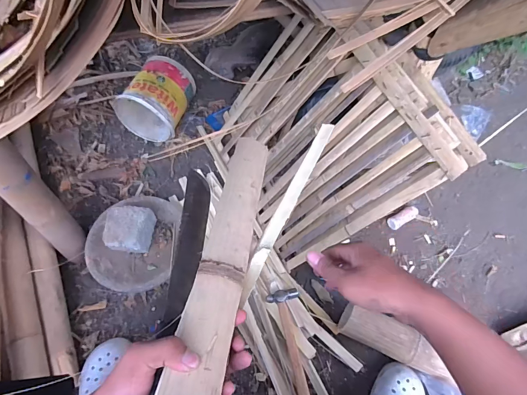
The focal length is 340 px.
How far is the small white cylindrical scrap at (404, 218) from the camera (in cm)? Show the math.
Opposite edges: (388, 226), (417, 208)
Real size ≈ 9.8 cm
Size in pixels = sqrt((417 - 388)^2 + (226 - 208)^2) = 34 px
Distance from the camera = focal length * real size / size in pixels = 340 * 9.8 / 34 = 98.0 cm
